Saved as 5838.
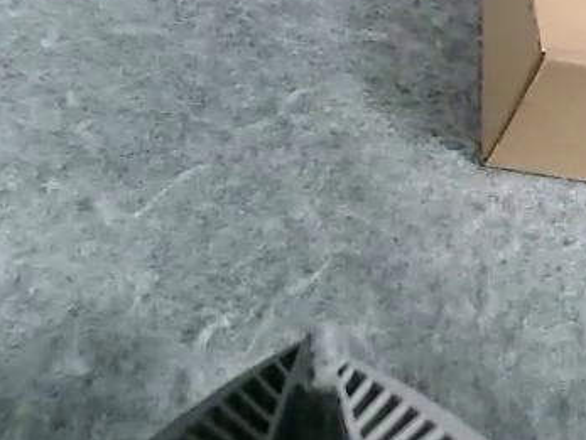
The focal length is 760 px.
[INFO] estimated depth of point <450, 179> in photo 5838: 0.22 metres
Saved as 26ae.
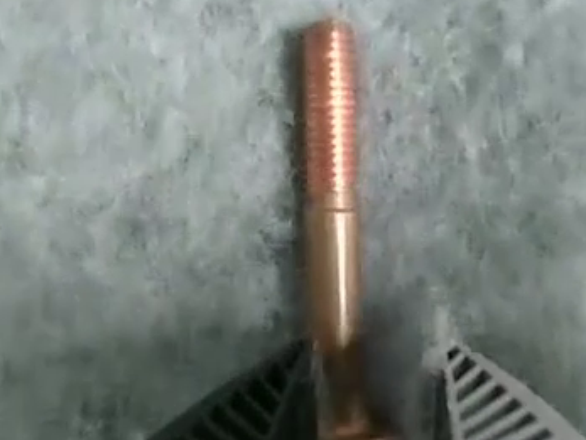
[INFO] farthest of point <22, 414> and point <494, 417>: point <22, 414>
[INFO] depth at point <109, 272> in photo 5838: 0.20 metres
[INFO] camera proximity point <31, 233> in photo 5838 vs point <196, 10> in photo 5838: point <31, 233> in photo 5838
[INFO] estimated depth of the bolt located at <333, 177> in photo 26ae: 0.12 metres
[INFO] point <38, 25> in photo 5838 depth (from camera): 0.24 metres
